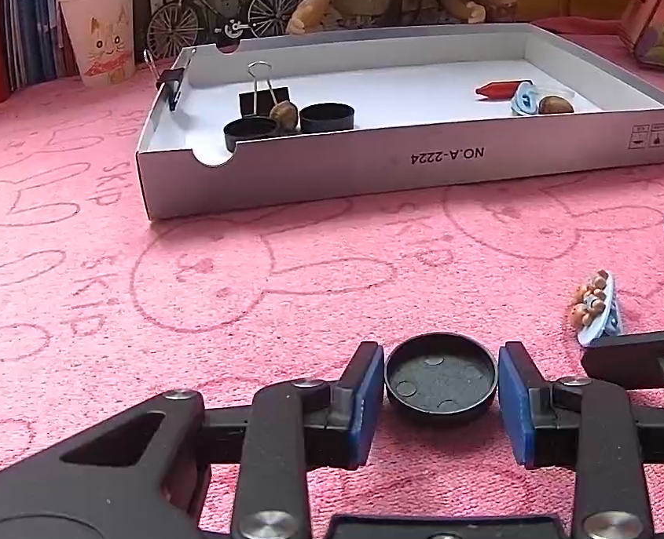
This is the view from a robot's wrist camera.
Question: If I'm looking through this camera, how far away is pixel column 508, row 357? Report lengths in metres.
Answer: Its depth is about 0.130 metres.

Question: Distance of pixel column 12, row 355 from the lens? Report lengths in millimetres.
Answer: It's 202 millimetres away.

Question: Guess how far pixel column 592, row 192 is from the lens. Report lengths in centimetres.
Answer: That's 27.6 centimetres.

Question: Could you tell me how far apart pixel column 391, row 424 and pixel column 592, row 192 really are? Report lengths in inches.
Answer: Best guess: 7.1 inches.

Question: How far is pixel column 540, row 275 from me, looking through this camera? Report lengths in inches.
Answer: I'd say 8.7 inches.

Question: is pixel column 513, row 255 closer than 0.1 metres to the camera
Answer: No.

